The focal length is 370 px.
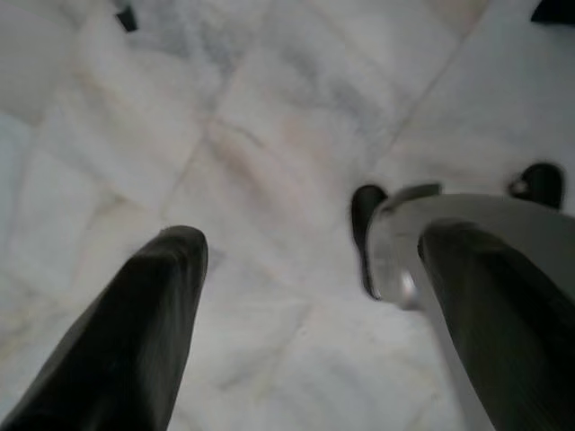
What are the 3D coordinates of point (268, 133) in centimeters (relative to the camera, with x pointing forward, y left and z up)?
(60.3, 3.7, 13.5)

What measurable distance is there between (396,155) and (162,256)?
556 millimetres

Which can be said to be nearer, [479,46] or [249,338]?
[479,46]

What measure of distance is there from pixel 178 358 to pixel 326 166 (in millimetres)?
540

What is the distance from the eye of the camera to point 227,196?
626mm

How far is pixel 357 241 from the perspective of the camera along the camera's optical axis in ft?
1.98

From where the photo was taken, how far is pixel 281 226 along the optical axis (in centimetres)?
62.3

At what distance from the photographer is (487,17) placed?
544mm

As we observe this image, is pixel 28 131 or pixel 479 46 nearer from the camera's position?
pixel 479 46

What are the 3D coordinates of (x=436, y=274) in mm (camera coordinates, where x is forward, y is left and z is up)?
(97, -38, -16)

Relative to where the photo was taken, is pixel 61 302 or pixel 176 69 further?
pixel 61 302

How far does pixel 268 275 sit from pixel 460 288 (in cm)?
56.8

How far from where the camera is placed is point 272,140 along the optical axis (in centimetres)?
60.4

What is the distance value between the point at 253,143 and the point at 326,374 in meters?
0.43

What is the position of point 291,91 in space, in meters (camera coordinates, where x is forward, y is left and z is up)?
(0.589, -0.001, 0.200)

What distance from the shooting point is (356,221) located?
598 millimetres

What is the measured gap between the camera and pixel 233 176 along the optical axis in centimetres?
62.0

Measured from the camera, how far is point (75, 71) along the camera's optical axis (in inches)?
24.45

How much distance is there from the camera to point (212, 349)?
0.67 metres

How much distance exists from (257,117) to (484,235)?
0.55 meters

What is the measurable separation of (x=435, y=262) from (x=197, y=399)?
713 mm
